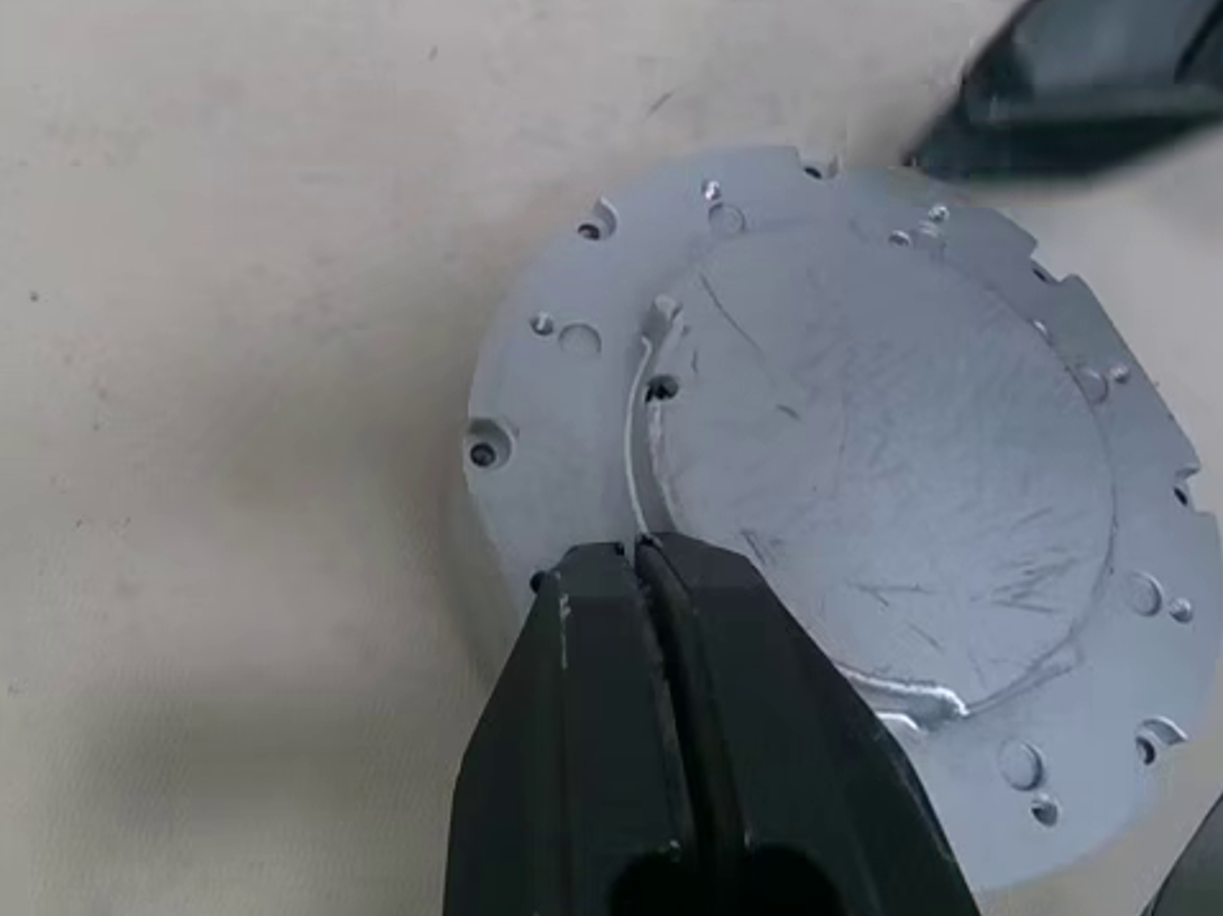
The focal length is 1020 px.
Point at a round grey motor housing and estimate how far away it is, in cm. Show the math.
Location: (807, 369)
Opposite edges: (497, 315), (1214, 660)
Size in pixels = √((1214 - 497)² + (660 - 315)²) = 796 px
Actual size ≈ 9.1 cm
Distance from the camera = focal length · actual size / size in pixels = 1020 · 9.1 / 796 = 11.7 cm
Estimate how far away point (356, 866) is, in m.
0.12
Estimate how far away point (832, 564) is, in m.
0.11
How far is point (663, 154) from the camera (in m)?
0.17
